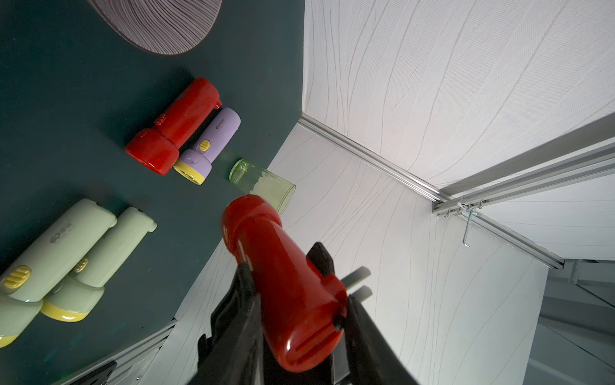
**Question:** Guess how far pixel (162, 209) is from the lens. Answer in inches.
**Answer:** 13.5

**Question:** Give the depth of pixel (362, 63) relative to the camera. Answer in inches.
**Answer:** 19.4

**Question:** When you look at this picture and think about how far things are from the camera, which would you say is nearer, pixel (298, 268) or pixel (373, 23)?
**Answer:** pixel (298, 268)

